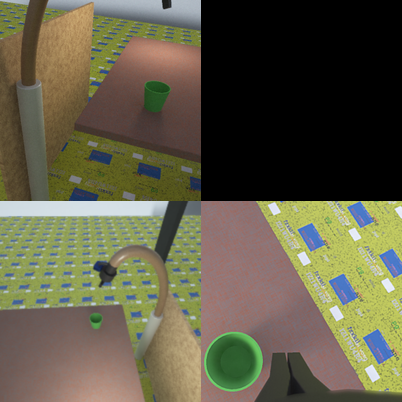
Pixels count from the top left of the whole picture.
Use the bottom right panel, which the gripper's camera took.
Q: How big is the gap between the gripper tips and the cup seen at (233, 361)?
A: Estimated at 32.9 cm.
